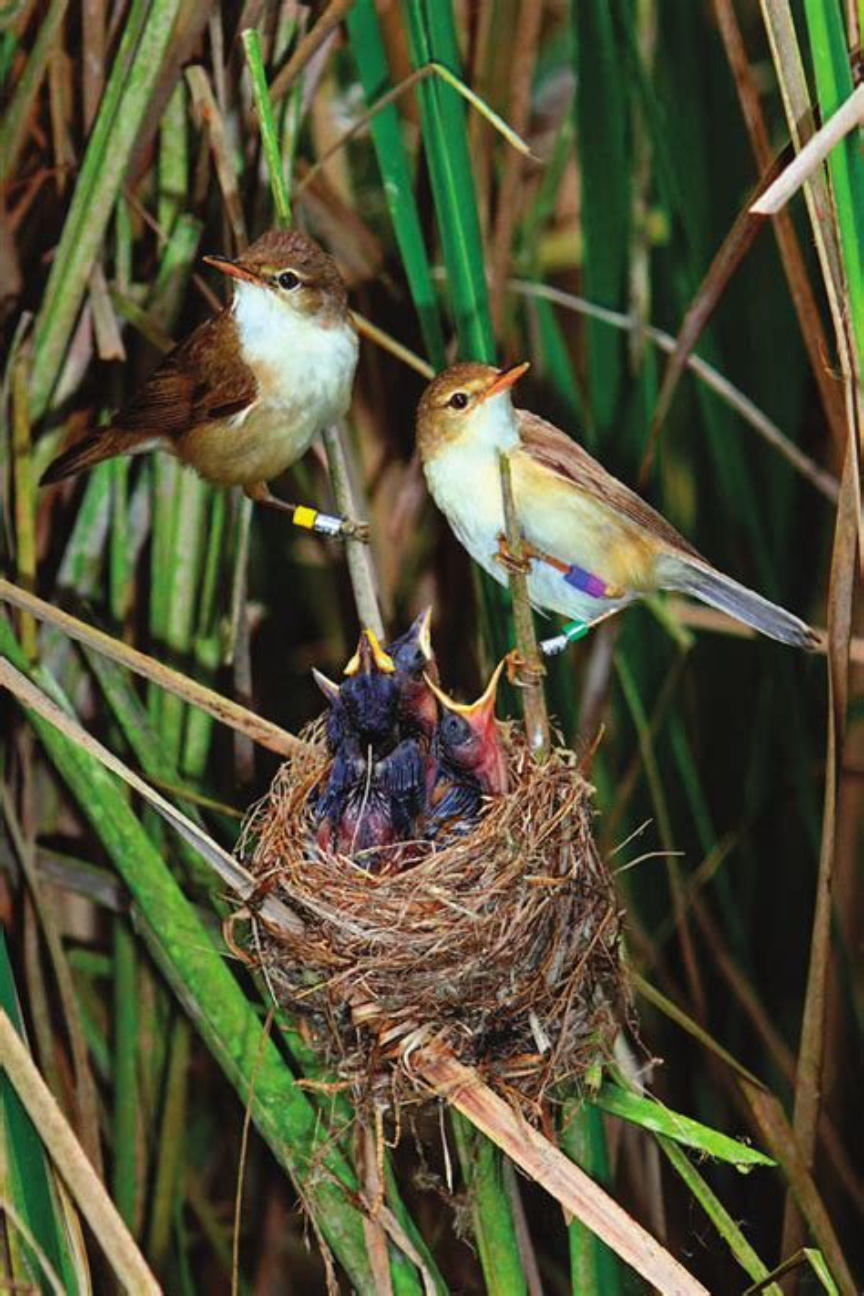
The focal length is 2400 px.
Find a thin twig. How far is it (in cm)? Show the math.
Pixel: (525, 626)
Opposite edges: (504, 454), (540, 757)
Apparent size = √((540 - 504)² + (757 - 454)²) = 305 px
Physical size ≈ 7.8 cm
Depth = focal length × physical size / apparent size = 2400 × 7.8 / 305 = 61.4 cm
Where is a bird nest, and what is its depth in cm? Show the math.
Pixel: (449, 934)
Opposite edges: (263, 890), (620, 966)
Apparent size = √((620 - 263)² + (966 - 890)²) = 365 px
Physical size ≈ 9.6 cm
Depth = focal length × physical size / apparent size = 2400 × 9.6 / 365 = 63.1 cm
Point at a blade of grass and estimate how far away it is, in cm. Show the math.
Pixel: (700, 374)
Opposite edges: (511, 279), (839, 487)
Apparent size = √((839 - 511)² + (487 - 279)²) = 388 px
Physical size ≈ 11.2 cm
Depth = focal length × physical size / apparent size = 2400 × 11.2 / 388 = 69.3 cm
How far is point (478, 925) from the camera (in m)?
0.618
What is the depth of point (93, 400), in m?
0.742
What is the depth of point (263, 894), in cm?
63.0
